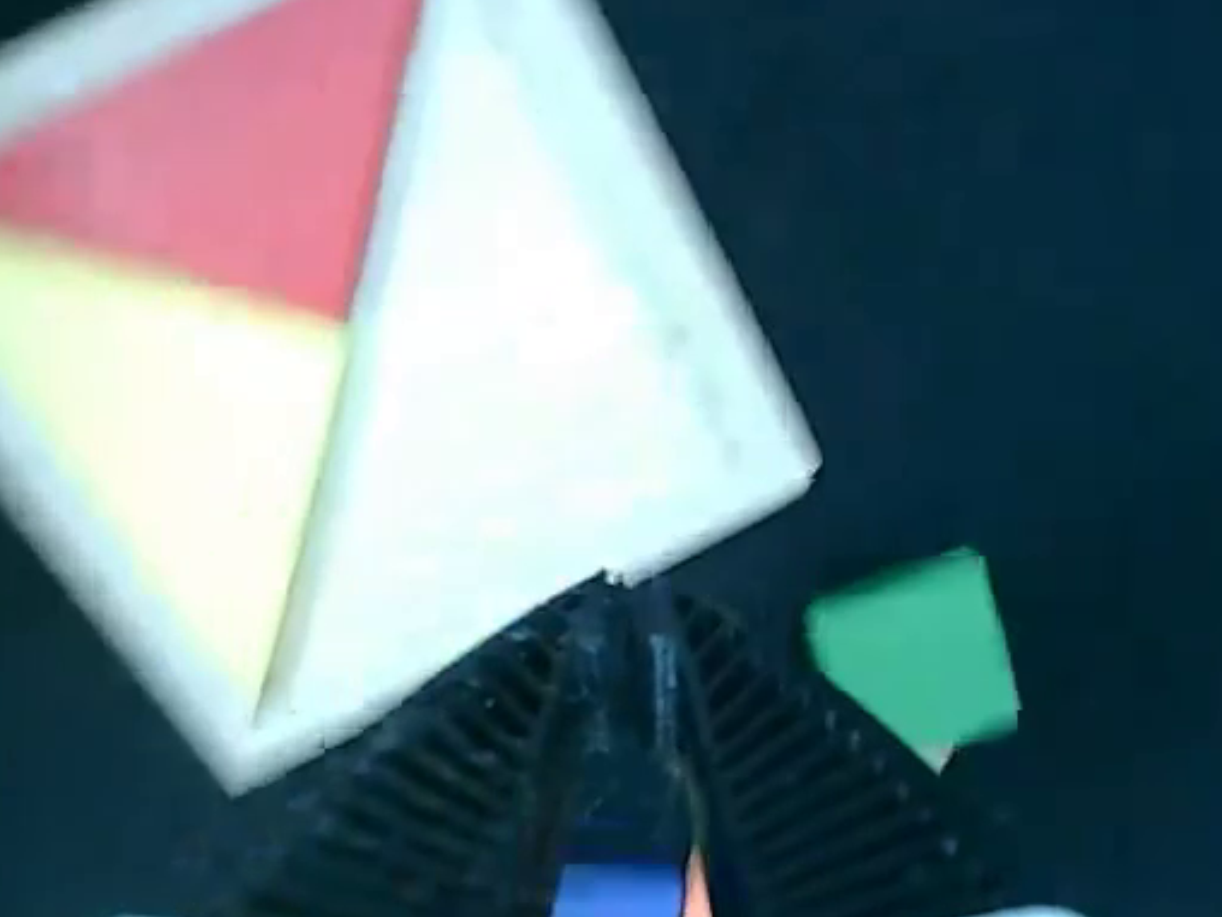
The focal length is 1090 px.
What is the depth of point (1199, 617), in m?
0.237
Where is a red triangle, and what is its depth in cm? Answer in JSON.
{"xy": [229, 131], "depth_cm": 17.2}
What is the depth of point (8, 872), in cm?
19.9
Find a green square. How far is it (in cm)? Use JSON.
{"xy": [912, 648], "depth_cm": 21.3}
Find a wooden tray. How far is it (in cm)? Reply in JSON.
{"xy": [706, 371], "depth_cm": 20.2}
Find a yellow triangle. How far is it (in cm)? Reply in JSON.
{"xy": [145, 419], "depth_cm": 18.0}
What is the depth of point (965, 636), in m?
0.214
